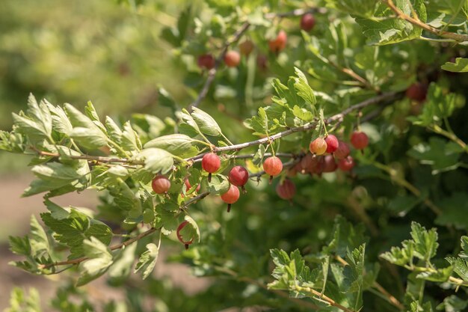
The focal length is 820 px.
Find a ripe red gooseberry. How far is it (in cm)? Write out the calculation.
Pixel: (181, 237)
Opposite edges: (181, 223), (187, 248)
Apparent size = √((187 - 181)² + (248 - 223)²) = 26 px
Physical size ≈ 1.8 cm
Distance = focal length × physical size / apparent size = 820 × 1.8 / 26 = 56.8 cm
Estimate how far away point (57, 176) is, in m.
0.53
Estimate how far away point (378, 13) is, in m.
0.56
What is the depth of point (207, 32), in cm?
74.5
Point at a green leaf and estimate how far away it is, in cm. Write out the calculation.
Pixel: (77, 230)
Opposite edges: (45, 224), (111, 237)
Apparent size = √((111 - 45)² + (237 - 224)²) = 67 px
Physical size ≈ 4.6 cm
Distance = focal length × physical size / apparent size = 820 × 4.6 / 67 = 56.3 cm
